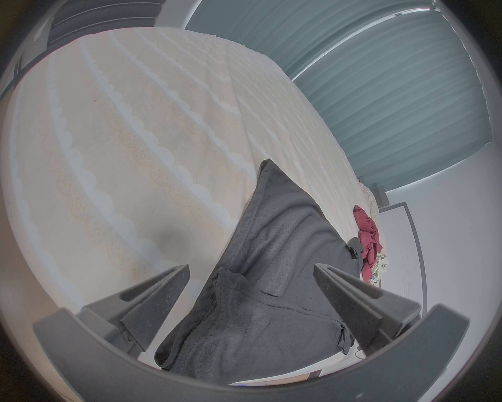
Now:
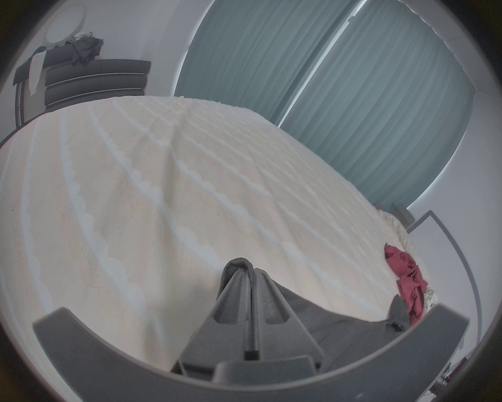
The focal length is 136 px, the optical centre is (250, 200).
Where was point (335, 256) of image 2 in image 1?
[319, 183]
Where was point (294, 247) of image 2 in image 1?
[299, 165]
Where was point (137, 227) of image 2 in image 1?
[229, 126]
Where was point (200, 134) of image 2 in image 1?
[241, 76]
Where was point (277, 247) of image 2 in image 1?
[291, 161]
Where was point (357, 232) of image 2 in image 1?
[336, 182]
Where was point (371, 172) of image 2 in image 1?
[364, 149]
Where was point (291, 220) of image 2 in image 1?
[298, 152]
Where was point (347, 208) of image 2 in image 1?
[334, 165]
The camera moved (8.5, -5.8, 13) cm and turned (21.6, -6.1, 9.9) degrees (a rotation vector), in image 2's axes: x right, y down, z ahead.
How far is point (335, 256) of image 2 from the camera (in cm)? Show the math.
In image 1: (319, 183)
Lens distortion: too large to triangulate
Depth ≈ 22.5 cm
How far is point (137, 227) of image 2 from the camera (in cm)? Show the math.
In image 1: (229, 126)
Lens distortion: too large to triangulate
Depth ≈ 10.7 cm
